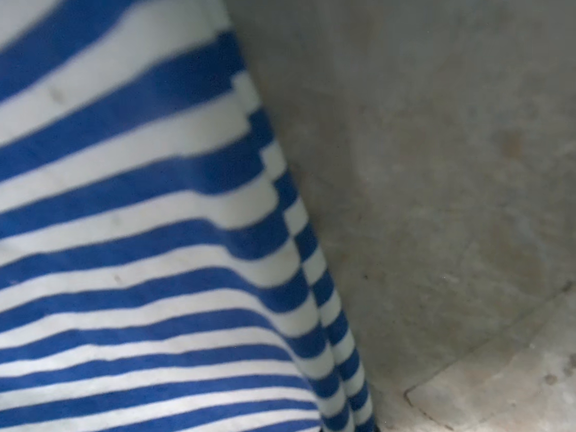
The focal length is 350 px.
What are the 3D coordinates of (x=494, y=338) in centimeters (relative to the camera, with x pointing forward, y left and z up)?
(6.2, -4.1, -2.3)

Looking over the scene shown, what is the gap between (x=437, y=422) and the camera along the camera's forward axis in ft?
0.257

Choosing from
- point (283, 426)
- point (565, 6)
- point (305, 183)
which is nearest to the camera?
point (565, 6)

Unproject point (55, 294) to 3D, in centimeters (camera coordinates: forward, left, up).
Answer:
(8.0, 4.7, -1.6)

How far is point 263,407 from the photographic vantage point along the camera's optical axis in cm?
9.2

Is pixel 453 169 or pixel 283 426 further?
pixel 283 426

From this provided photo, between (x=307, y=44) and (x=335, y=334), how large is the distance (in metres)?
0.050

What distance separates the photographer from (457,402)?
7.3 centimetres

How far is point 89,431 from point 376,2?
0.435ft

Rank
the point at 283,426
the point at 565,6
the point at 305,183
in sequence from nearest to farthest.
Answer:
the point at 565,6 → the point at 305,183 → the point at 283,426

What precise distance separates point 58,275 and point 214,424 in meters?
0.056

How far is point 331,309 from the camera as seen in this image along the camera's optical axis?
6.9 centimetres

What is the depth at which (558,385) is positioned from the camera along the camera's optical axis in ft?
0.202

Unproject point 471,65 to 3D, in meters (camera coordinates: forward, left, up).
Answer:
(0.044, -0.024, 0.019)

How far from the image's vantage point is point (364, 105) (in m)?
0.052

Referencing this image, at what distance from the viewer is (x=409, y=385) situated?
0.076m

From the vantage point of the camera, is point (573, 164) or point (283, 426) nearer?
point (573, 164)

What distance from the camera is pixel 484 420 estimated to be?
0.073 meters

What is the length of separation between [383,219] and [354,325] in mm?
26

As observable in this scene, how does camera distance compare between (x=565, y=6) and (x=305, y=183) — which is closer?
(x=565, y=6)

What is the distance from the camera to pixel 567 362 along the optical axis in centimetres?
5.8

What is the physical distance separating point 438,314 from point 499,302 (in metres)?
0.011
